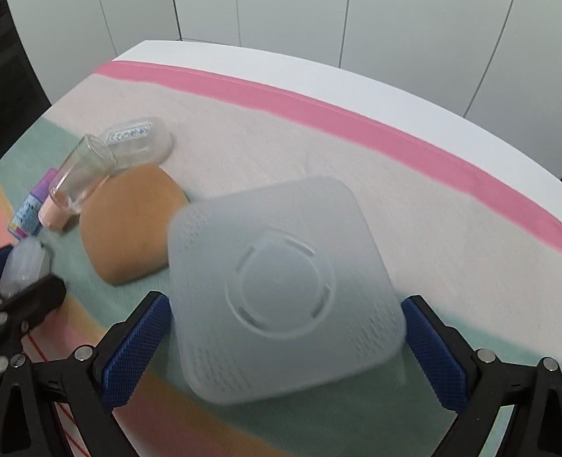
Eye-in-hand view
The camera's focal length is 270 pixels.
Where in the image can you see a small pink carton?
This photo doesn't show any small pink carton.

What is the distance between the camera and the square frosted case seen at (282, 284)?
92 millimetres

